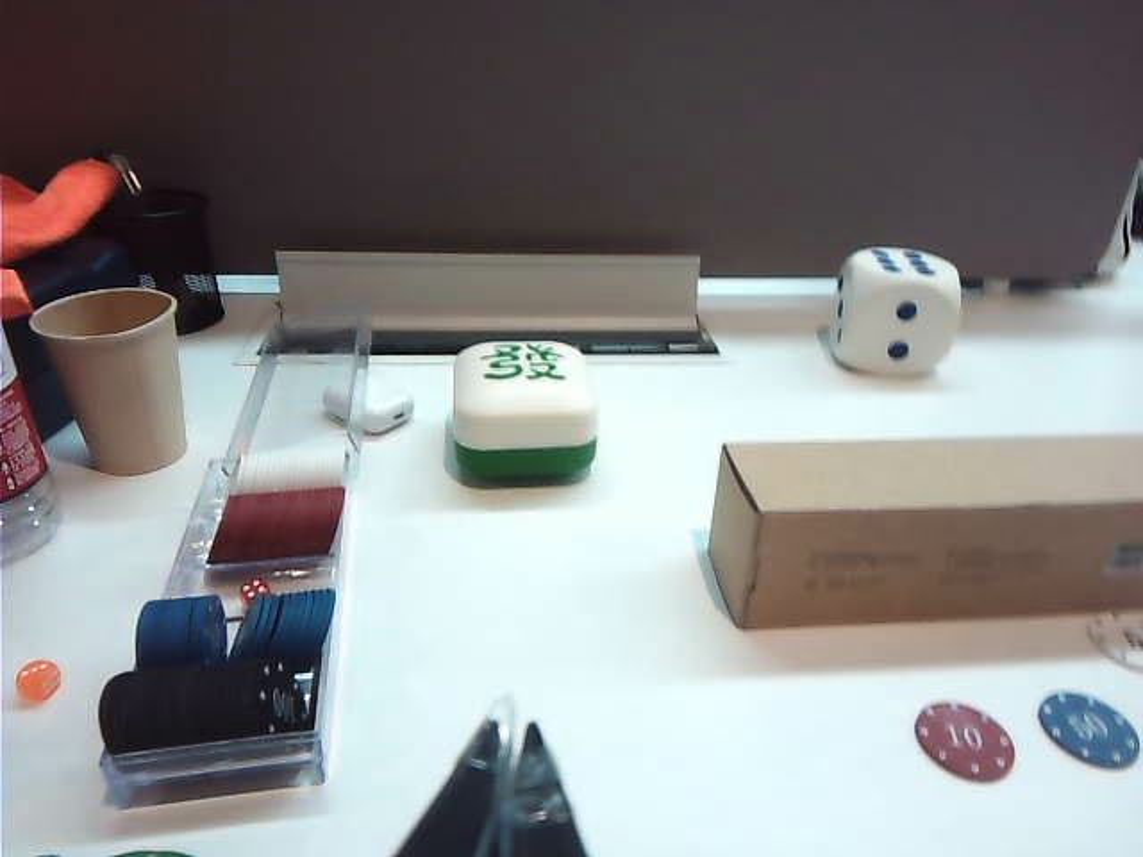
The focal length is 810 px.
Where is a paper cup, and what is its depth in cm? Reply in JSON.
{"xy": [111, 379], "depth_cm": 44.8}
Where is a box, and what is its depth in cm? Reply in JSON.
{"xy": [929, 527], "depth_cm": 37.6}
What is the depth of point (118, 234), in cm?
61.4
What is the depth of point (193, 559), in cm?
39.4
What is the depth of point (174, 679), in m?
0.300
